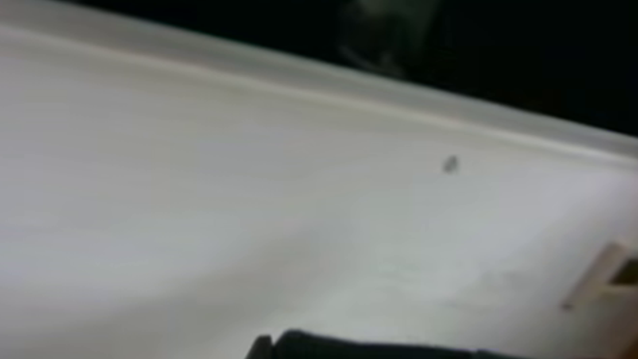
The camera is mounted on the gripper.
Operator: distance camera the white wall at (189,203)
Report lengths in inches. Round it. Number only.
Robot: 15
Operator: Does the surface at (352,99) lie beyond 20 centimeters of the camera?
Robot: Yes.
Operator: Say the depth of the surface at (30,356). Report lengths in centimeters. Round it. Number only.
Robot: 41
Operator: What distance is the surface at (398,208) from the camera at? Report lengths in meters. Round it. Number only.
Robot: 0.48
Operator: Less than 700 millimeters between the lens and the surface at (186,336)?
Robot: Yes.
